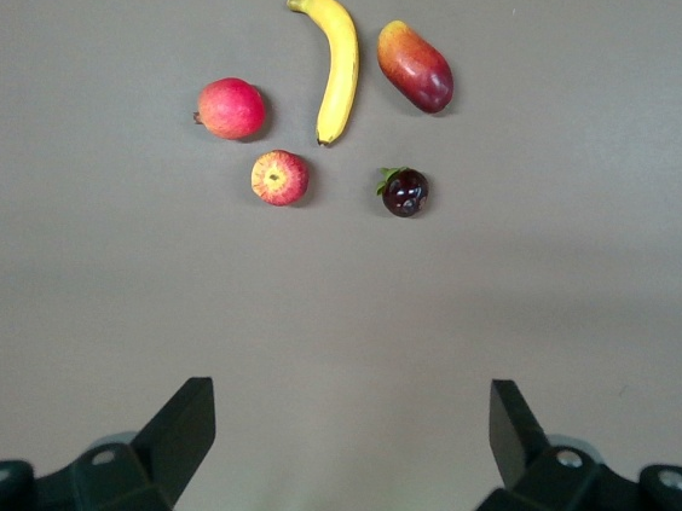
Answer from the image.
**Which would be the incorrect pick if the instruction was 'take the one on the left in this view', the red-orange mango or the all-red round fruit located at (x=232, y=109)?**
The red-orange mango.

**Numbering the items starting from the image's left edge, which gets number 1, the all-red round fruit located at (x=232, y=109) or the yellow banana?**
The all-red round fruit.

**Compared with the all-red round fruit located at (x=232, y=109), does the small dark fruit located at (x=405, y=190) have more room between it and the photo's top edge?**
Yes.

